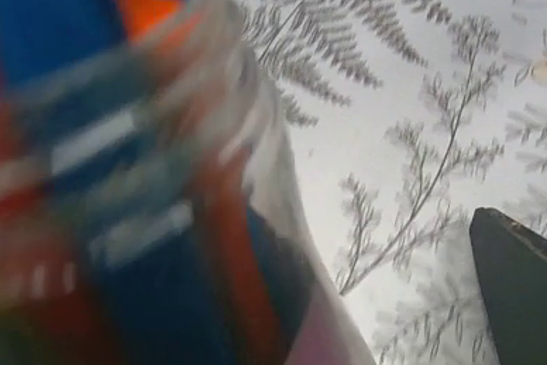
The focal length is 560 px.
Question: Quick one: lateral offset from the jaws to the floral table cover @ (527, 20)?
Answer: Right: 6.2 cm.

Question: How far does the arm still need to advance before the fingertips are even with the floral table cover @ (527, 20)?
Answer: 6.4 cm.

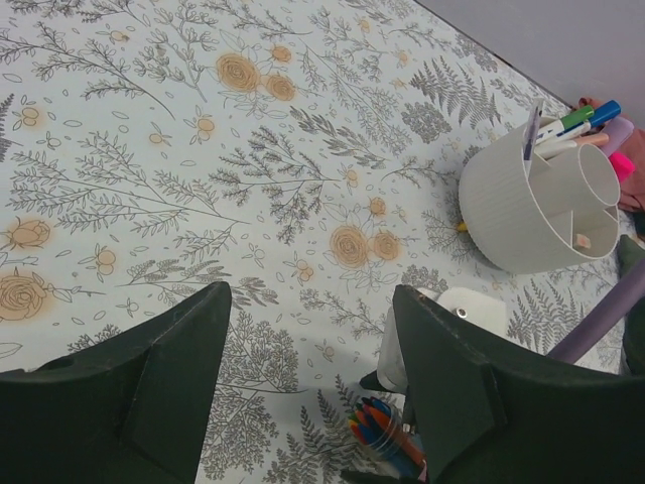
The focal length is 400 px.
Question: Quick one: lateral offset from the jaws to the pink cap @ (623, 166)?
Answer: Right: 28.9 cm.

Question: How far does the arm still need to advance before the fingertips are even with the pink cap @ (623, 166)?
Answer: 21.1 cm.

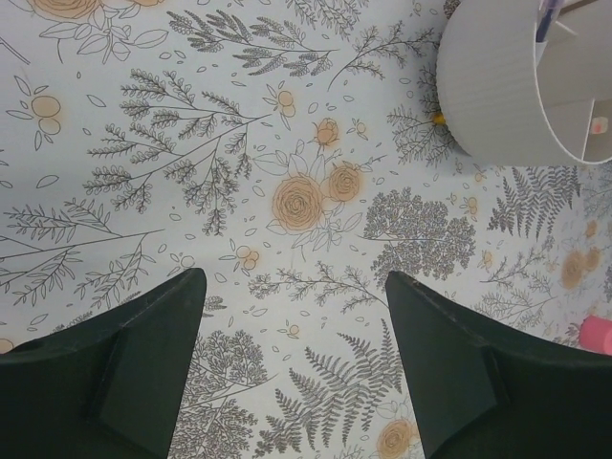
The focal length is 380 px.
Question: Quick one: lateral offset from the jaws to the floral table cover @ (260, 142)?
Answer: Left: 2.5 cm.

Question: How far does the arm still need to advance before the fingertips are even with the floral table cover @ (260, 142)?
Answer: 12.3 cm.

